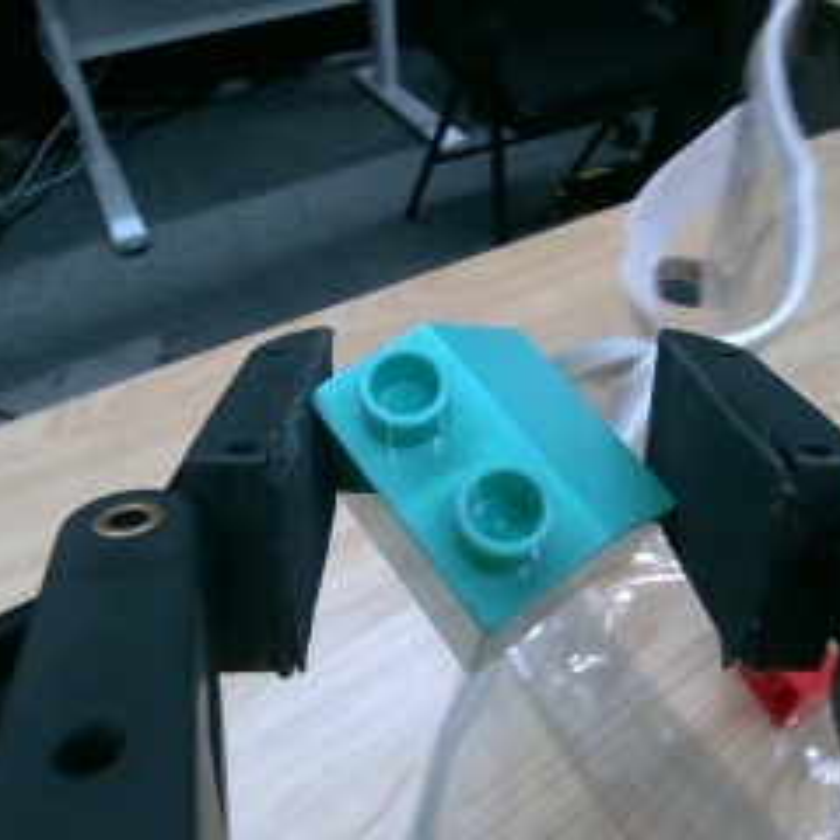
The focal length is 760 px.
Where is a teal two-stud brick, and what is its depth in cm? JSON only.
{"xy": [505, 498], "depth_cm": 9.2}
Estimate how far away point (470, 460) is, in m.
0.093
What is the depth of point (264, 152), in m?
1.873
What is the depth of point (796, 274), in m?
0.169
